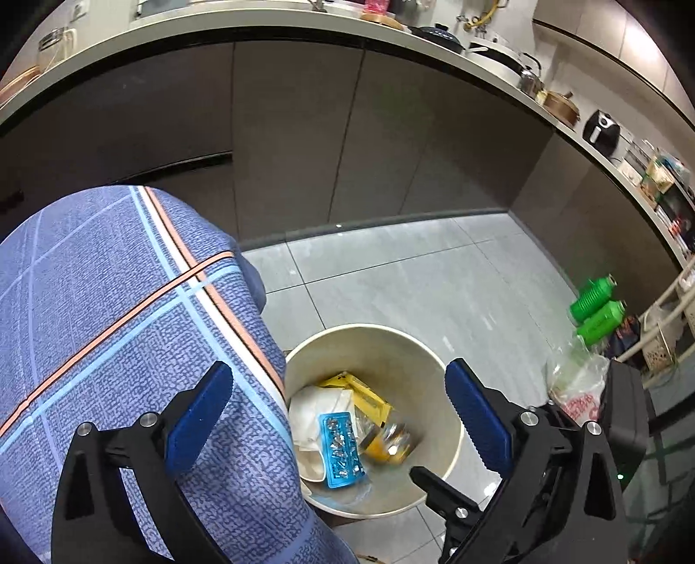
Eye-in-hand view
Could you estimate how far point (147,244) is from the camera?
Answer:
Roughly 17.0 cm.
depth from camera for point (155,393)
Answer:
Roughly 11.3 cm.
Give the depth of point (273,500) relative to the camera.
Answer:
Roughly 9.6 cm.
Tell me how far into the scene point (435,324) sits, measured from the camera.
Answer:
Roughly 88.7 cm.
in the picture how much farther away point (348,294) is than point (281,160)
Answer:
Roughly 20.1 cm.
What distance separates point (260,227) from the camera?
Answer:
Roughly 86.6 cm.
How far apart are point (260,227) and point (155,393) in real space, point to point?
Answer:
Roughly 82.1 cm.
Can you measure point (147,244) to point (273,500)?
Answer:
Roughly 19.8 cm.
